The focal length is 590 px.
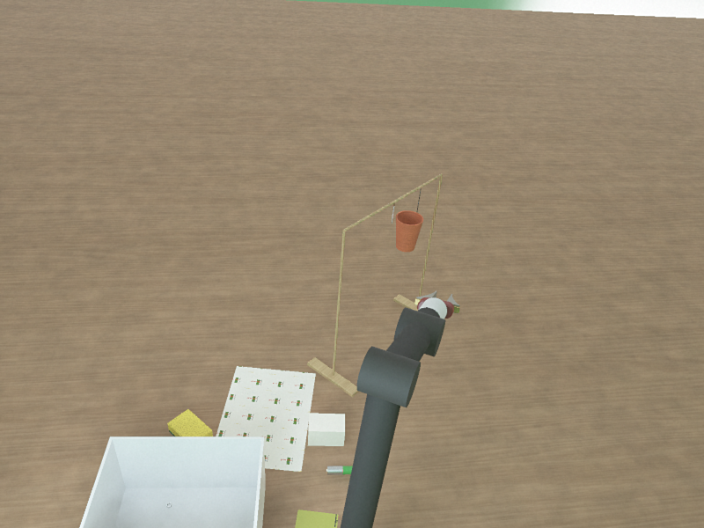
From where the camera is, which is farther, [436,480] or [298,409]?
[298,409]

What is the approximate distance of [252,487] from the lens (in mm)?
1268

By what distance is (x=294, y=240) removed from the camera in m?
2.043

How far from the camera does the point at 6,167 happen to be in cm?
230.7

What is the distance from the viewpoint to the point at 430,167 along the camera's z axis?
8.440 feet

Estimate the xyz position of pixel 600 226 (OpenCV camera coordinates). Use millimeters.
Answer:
(963, -145, 2270)

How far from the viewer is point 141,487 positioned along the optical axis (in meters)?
1.248

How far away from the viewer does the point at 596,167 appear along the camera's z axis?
2693mm

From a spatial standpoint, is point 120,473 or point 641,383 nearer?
point 120,473

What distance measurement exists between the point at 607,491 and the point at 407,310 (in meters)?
0.707

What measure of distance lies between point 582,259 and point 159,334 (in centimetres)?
144.0

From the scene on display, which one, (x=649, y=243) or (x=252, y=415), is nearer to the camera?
(x=252, y=415)

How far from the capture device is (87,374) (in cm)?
149.4

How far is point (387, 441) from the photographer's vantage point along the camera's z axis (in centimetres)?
87.7

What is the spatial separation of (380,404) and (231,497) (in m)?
0.581

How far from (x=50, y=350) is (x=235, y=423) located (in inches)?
22.03

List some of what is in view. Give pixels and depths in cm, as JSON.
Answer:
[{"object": "sponge", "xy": [188, 426], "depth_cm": 135.2}, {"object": "block", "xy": [326, 429], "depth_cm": 134.4}, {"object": "battery", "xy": [340, 470], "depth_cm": 130.3}]

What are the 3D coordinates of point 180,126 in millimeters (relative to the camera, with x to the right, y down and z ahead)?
(-798, -642, 2731)
